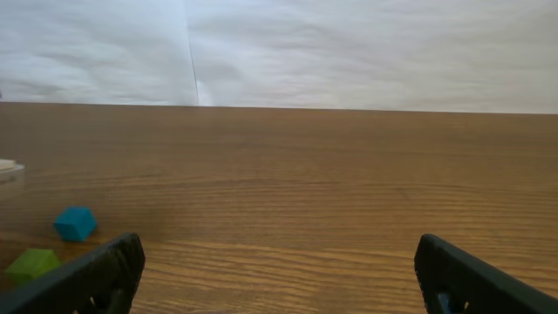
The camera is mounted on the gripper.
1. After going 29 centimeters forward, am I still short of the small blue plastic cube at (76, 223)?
No.
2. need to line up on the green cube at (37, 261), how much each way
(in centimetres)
Left by 22.6 centimeters, down by 13.4 centimeters.
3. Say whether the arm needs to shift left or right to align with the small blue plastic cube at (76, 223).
Left.
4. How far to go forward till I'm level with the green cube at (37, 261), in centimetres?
Approximately 11.1 centimeters.
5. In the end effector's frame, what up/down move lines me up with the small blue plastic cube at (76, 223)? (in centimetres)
Down by 13.6 centimeters.
